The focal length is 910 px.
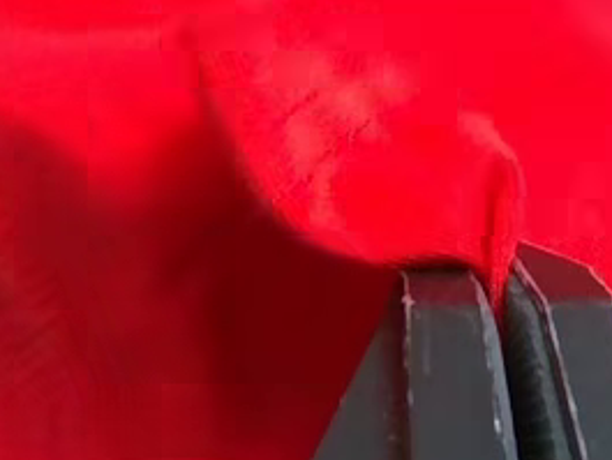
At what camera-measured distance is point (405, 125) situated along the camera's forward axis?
0.103 metres

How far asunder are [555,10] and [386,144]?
0.054 metres

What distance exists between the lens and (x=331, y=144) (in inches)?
3.87

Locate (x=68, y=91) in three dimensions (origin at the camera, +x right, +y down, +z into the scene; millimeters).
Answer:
(-27, -16, 108)

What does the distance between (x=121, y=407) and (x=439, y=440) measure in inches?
2.06

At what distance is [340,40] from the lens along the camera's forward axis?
117mm

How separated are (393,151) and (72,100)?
0.038 meters

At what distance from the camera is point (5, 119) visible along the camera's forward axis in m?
0.106

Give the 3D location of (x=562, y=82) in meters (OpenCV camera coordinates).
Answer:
(0.037, -0.022, 0.130)

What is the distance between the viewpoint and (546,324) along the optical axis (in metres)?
0.071

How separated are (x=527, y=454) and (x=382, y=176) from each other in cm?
3.5

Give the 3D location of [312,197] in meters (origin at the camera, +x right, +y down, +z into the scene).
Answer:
(0.001, -0.003, 0.093)

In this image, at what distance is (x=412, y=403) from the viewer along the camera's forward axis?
6.5 centimetres

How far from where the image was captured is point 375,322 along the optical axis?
0.091 metres

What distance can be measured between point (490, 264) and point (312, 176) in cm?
2.3

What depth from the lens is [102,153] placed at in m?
0.104

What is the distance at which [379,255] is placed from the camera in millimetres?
85

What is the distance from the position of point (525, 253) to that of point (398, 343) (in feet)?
0.058
